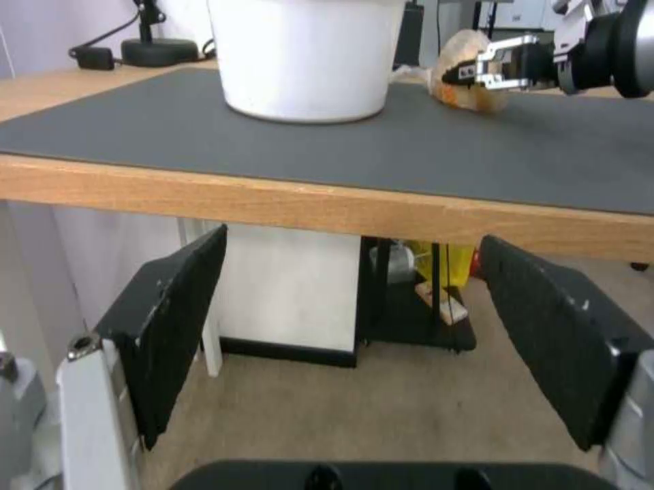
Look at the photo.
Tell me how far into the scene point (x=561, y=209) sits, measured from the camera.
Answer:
Close to 21.9cm.
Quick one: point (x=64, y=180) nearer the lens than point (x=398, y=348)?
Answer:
yes
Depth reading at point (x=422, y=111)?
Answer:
Depth: 41.5cm.
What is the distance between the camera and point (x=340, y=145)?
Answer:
30.1cm, roughly.
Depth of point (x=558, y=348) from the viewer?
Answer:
8.3cm.
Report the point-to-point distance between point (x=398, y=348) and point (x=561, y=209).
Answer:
Best guess: 108.4cm.
